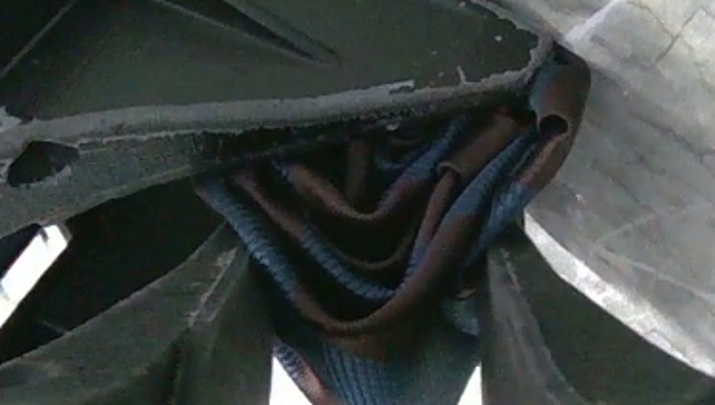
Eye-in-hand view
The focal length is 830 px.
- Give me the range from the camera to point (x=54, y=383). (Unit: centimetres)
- about 7.4 cm
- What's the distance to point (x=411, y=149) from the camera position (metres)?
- about 0.137 m
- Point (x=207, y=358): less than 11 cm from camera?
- yes
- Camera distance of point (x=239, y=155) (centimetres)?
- about 12.7 cm
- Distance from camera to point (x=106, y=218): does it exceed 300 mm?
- no
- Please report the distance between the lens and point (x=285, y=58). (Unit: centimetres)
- about 13.2 cm
